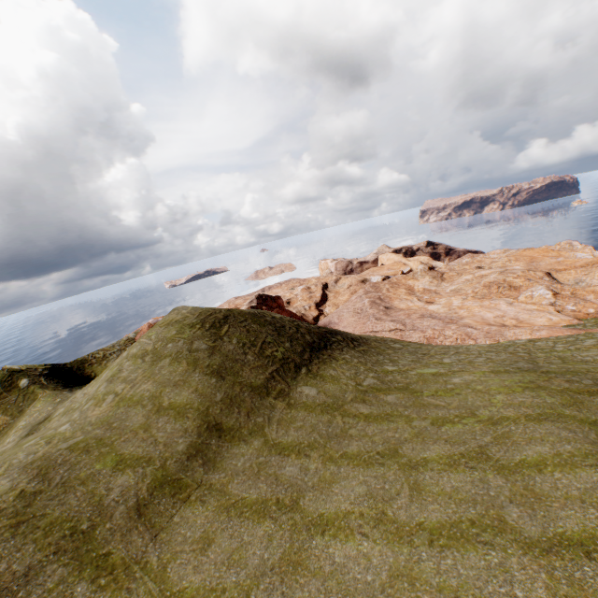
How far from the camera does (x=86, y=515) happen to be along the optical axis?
10.4 meters

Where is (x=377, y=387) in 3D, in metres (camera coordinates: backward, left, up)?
(-17.75, -4.63, -5.24)

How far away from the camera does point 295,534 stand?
9.02 meters

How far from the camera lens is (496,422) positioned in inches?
475

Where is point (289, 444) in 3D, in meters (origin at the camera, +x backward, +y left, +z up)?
(-13.30, 0.44, -6.47)

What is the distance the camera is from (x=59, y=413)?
805 inches

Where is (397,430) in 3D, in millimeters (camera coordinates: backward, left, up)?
(-13094, -4317, -5749)

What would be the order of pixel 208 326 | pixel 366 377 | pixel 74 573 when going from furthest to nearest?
1. pixel 208 326
2. pixel 366 377
3. pixel 74 573

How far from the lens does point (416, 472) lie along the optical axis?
10.3m

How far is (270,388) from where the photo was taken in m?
16.9

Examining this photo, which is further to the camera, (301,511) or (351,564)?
(301,511)

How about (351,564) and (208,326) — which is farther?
(208,326)

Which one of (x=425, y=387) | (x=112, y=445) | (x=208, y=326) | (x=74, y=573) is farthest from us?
(x=208, y=326)

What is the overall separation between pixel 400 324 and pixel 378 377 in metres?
18.1

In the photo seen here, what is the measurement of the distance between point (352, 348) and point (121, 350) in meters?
30.4

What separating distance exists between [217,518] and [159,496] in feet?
8.67

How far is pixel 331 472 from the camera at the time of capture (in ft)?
37.2

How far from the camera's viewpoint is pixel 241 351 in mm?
19234

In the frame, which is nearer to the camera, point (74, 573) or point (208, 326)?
point (74, 573)

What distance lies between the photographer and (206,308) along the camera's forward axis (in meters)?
23.2

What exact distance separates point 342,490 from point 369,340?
64.7ft

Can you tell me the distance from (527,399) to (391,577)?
10.5 metres

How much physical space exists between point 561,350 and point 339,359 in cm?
1577
